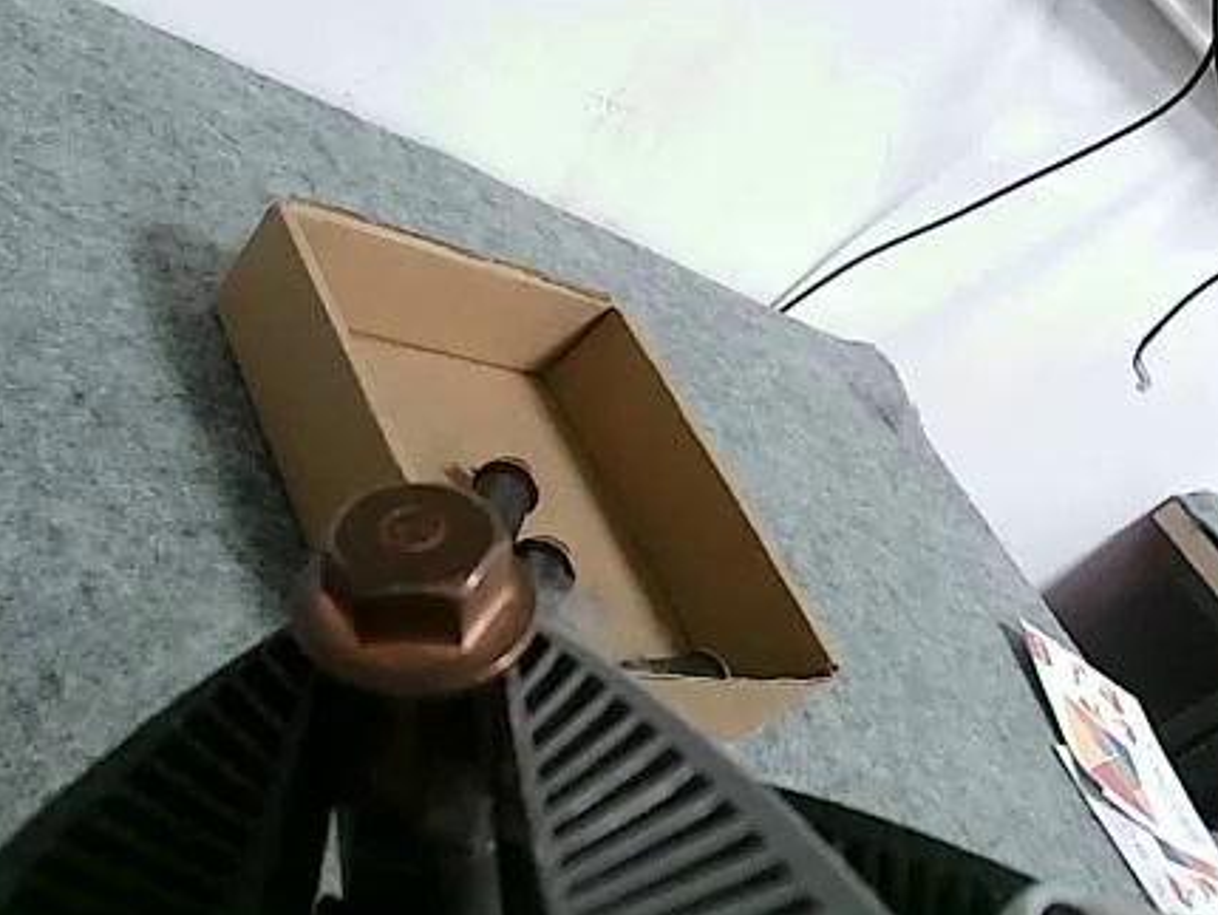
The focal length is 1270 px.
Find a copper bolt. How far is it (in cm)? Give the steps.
Pixel: (417, 593)
Opposite edges: (298, 590), (531, 590)
Apparent size = 531 - 298 = 233 px
Real size ≈ 2.1 cm
Distance = focal length · real size / apparent size = 1270 · 2.1 / 233 = 11.4 cm
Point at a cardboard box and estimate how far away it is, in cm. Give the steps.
Pixel: (409, 358)
Opposite edges: (218, 301), (789, 578)
Apparent size = √((789 - 218)² + (578 - 301)²) = 635 px
Real size ≈ 18.9 cm
Distance = focal length · real size / apparent size = 1270 · 18.9 / 635 = 37.8 cm
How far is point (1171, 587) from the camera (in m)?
1.173
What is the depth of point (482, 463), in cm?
40.0
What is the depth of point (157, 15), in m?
0.464
